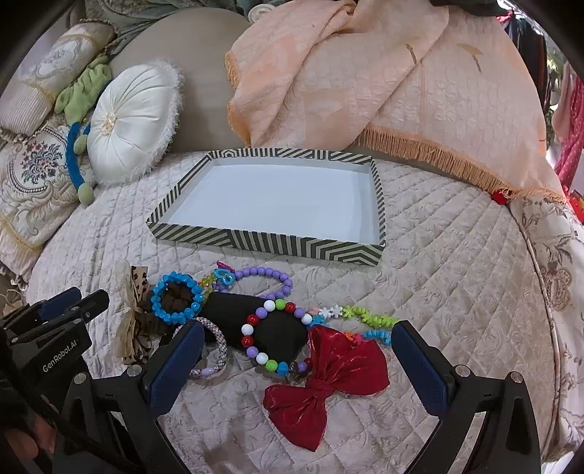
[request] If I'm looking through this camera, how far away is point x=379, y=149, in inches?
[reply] Somewhere near 15.8 inches.
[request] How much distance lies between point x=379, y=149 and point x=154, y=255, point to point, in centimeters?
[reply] roughly 45.2 centimeters
